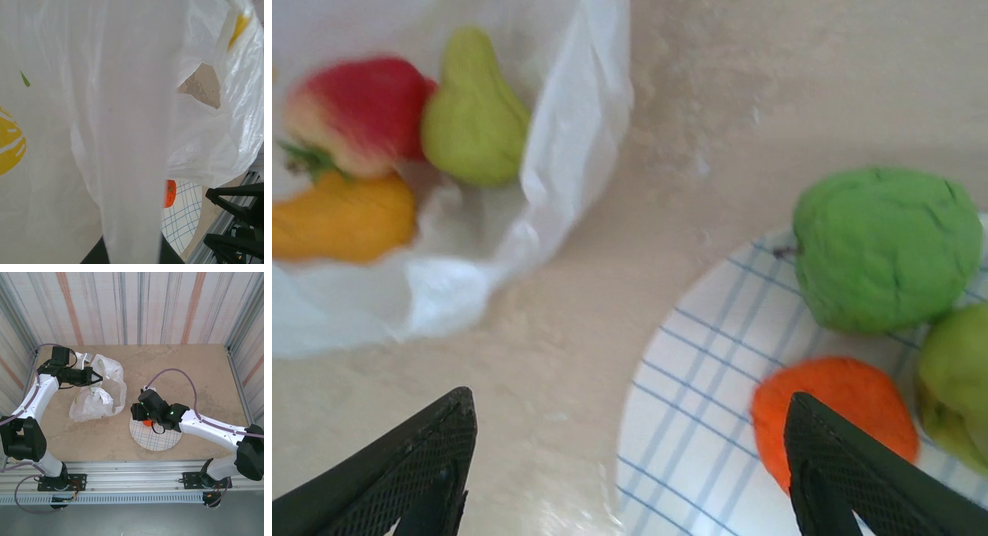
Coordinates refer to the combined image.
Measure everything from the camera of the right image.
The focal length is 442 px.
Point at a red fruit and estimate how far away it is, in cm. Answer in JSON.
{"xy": [356, 109], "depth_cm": 23.1}
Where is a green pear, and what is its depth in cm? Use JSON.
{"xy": [474, 111], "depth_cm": 24.5}
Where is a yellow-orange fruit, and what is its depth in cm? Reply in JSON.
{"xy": [339, 218], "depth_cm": 24.9}
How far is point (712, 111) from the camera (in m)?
0.27
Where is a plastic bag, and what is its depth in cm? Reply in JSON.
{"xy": [565, 156], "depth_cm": 17.9}
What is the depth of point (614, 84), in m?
0.19
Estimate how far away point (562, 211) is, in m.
0.18
